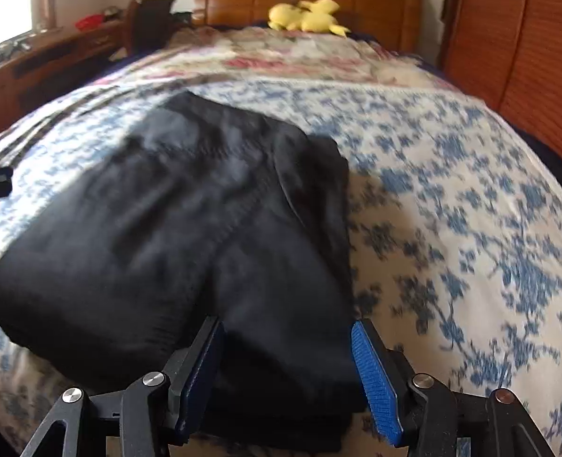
**Please give distance of the point at (164, 319) from the point at (332, 361).
A) 7.8 centimeters
B) 15.2 centimeters
C) 29.6 centimeters**
A) 7.8 centimeters

**Measure how far the point at (515, 325) and the point at (317, 219) are from each other.
A) 11.3 centimeters
B) 6.9 centimeters
C) 18.6 centimeters
D) 30.6 centimeters**
C) 18.6 centimeters

**the depth at the point at (332, 361)?
A) 2.5 centimeters
B) 25.4 centimeters
C) 11.7 centimeters
D) 5.4 centimeters**
C) 11.7 centimeters

**Checking: how far is the point at (377, 170) from my camera right now?
A) 20.9 centimeters
B) 37.0 centimeters**
B) 37.0 centimeters

